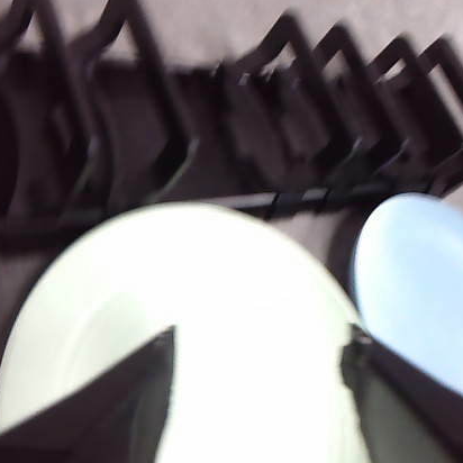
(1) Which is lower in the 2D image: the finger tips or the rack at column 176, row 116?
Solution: The finger tips are lower in the 2D image.
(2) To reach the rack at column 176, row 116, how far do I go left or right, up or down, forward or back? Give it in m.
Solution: Head 0.040 meters left, 0.042 meters up and 0.128 meters forward.
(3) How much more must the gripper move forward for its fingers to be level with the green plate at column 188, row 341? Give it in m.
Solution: Around 0.124 meters to go.
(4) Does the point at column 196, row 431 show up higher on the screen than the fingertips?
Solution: No.
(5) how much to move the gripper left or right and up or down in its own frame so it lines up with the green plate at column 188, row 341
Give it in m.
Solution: To line the gripper up with the green plate at column 188, row 341 in its own frame, it should move 0.040 meters left and 0.077 meters down.
